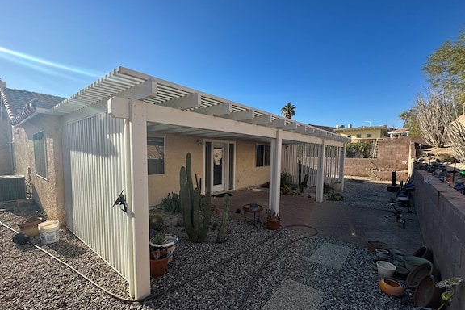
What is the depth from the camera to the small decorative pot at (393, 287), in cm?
313.2
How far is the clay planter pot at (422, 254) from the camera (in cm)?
374.2
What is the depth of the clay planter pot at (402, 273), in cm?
352.3
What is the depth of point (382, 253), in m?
4.027
